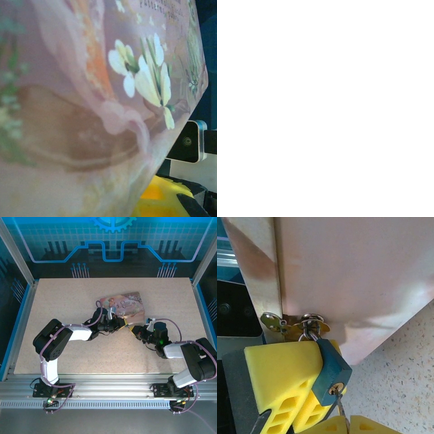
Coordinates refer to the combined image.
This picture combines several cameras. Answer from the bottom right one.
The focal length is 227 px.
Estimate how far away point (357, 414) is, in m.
0.30
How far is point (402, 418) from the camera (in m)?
0.21
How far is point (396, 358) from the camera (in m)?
0.21
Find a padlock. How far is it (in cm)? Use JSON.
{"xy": [332, 370], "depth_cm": 10.5}
